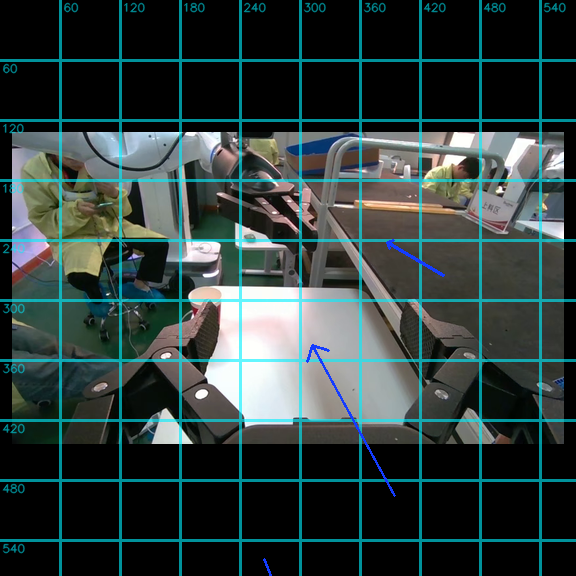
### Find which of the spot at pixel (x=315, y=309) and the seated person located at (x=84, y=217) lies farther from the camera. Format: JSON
{"value": "seated person located at (x=84, y=217)"}

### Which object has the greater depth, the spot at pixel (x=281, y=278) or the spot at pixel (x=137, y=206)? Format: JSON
{"value": "spot at pixel (x=281, y=278)"}

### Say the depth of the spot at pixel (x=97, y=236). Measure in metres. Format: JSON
{"value_m": 1.58}

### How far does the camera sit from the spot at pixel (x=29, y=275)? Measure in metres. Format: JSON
{"value_m": 2.43}

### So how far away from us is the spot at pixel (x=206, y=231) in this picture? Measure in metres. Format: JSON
{"value_m": 3.47}

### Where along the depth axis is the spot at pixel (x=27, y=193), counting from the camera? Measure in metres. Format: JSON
{"value_m": 1.38}

